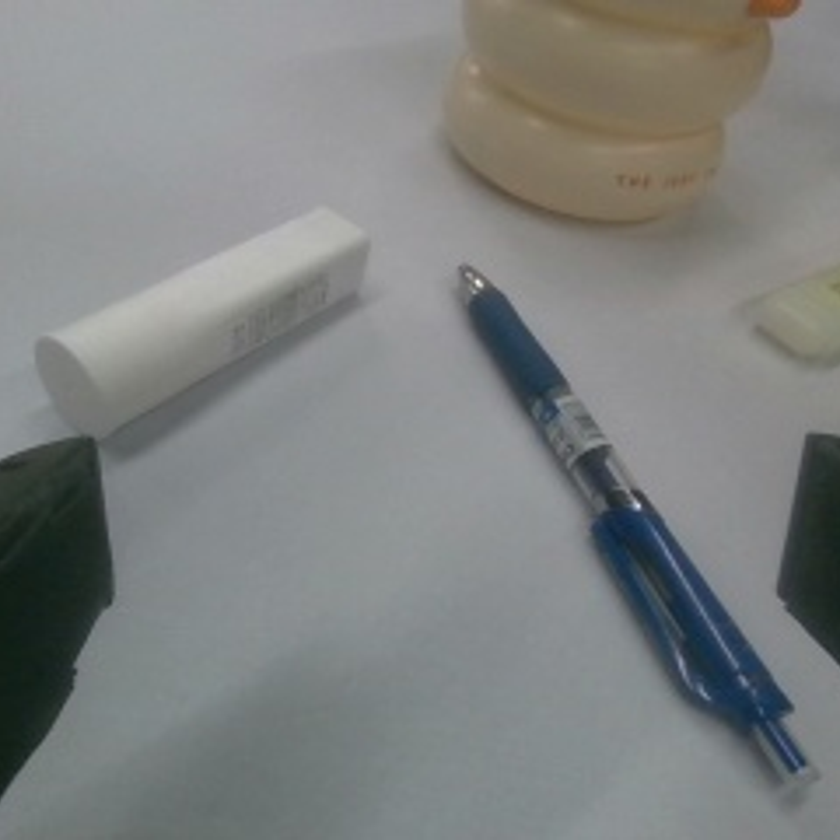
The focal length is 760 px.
For the white eraser stick at (120, 358) versus the blue pen at (722, 677) in the camera frame, the vertical direction is up.
toward the yellow highlighter at (827, 316), the camera-relative depth direction for the blue pen at (722, 677): farther
The horizontal direction the white eraser stick at (120, 358) must move in the image to reach the yellow highlighter at (827, 316) is right.
In the image, the blue pen at (722, 677) is, relative to the white eraser stick at (120, 358), on the right.
Looking at the image, the blue pen at (722, 677) is positioned relative to the yellow highlighter at (827, 316) in this vertical direction: down.
